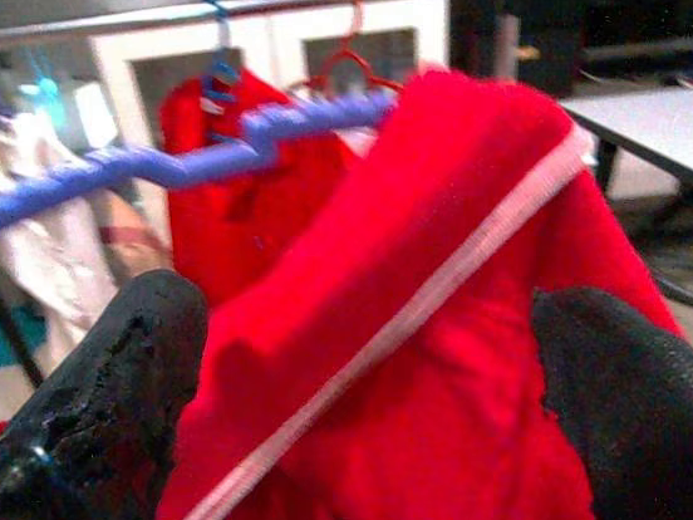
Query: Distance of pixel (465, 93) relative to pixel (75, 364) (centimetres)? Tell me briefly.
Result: 10.8 cm
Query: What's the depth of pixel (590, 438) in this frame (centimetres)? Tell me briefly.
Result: Somewhere near 8.2 cm.
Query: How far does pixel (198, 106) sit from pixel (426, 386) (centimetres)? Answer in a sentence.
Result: I'd say 54.5 cm.
